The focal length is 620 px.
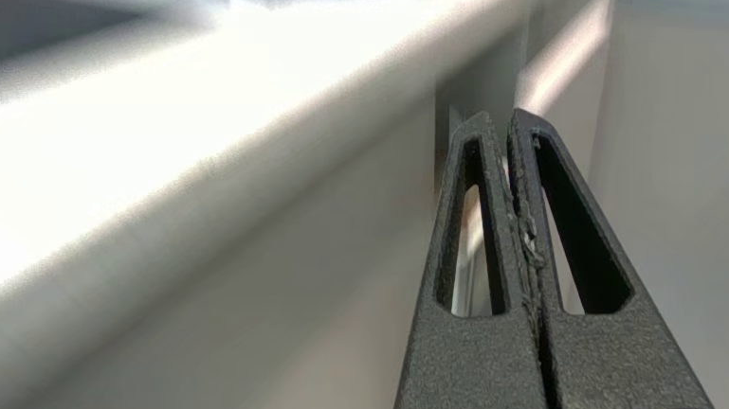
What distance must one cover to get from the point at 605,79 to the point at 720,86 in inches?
5.38

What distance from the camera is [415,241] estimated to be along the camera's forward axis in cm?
53.2

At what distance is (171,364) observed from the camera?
311 millimetres

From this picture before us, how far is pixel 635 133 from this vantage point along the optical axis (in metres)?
0.764

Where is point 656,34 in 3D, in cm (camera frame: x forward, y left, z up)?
(68.8, -34.8, 20.3)

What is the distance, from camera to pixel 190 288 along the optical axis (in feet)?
1.006

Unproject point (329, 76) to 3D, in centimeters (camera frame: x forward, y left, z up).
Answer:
(31.6, 1.7, 6.5)

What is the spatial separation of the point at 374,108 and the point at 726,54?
20.45 inches

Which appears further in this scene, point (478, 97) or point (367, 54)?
point (478, 97)

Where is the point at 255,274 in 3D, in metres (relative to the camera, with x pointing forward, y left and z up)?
(0.348, 0.058, -0.038)

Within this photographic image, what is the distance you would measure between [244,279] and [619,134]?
1.990 ft

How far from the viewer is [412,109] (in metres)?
0.468

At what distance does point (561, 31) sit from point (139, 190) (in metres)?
0.598

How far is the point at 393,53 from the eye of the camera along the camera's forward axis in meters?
0.357

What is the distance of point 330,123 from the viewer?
33.0 centimetres

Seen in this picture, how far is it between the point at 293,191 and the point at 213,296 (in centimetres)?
6.5

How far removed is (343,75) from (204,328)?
0.478 ft

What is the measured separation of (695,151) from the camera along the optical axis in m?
0.734

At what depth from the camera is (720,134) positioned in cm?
70.7
